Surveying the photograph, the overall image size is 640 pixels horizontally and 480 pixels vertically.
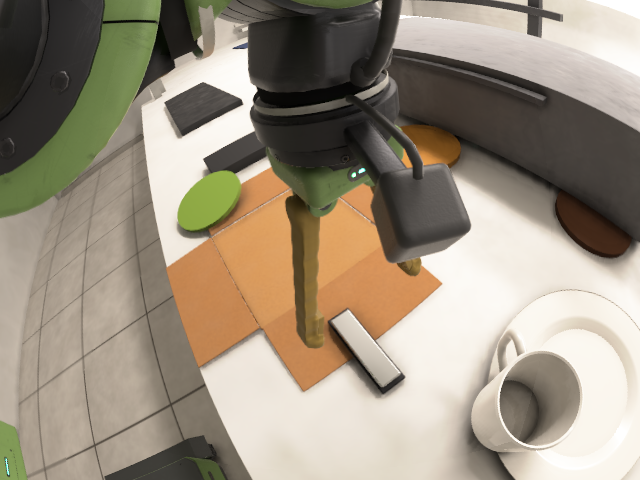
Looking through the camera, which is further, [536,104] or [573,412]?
[536,104]

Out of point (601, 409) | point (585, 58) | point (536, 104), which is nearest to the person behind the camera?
point (601, 409)

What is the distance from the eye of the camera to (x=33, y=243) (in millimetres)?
2308

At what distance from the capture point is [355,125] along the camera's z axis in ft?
0.339

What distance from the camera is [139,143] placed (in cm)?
358.5

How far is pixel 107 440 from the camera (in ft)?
3.167

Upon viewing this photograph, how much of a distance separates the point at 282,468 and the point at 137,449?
49.94 inches

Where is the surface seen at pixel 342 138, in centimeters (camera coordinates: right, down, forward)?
(0.9, -3.8, 10.6)

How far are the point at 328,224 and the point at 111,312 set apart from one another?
1.780 metres

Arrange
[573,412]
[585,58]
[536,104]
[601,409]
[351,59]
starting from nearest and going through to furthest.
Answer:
[351,59] < [573,412] < [601,409] < [536,104] < [585,58]

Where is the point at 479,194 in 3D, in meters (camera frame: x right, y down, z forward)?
(0.290, -0.083, 0.478)

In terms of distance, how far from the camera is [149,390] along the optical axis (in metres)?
1.144

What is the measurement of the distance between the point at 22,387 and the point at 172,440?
1.676m

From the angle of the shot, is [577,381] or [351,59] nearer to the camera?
[351,59]

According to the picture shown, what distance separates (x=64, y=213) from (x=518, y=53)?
4.520 metres

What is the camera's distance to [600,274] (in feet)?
1.022

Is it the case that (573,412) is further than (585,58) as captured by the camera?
No

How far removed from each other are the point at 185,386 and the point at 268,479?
1118mm

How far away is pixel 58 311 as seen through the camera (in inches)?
65.14

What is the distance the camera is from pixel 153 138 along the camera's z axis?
1.095 metres

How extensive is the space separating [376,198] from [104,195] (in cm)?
368.1

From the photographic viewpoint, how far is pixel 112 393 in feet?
3.769

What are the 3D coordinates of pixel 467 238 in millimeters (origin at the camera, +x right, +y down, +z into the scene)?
(232, -2, 423)
